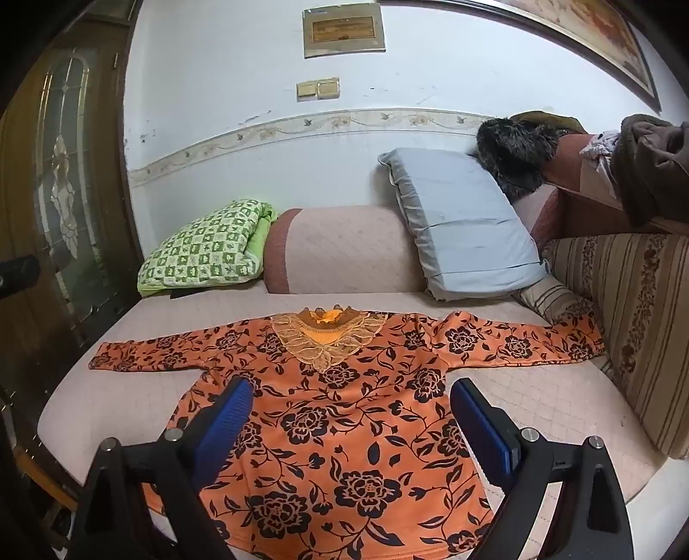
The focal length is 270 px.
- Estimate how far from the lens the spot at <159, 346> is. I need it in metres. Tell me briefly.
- About 0.546 metres from the camera.
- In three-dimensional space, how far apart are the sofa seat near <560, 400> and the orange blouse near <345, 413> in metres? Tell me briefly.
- I get 0.385 metres.
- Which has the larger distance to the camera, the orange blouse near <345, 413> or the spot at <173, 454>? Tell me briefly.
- The orange blouse near <345, 413> is further.
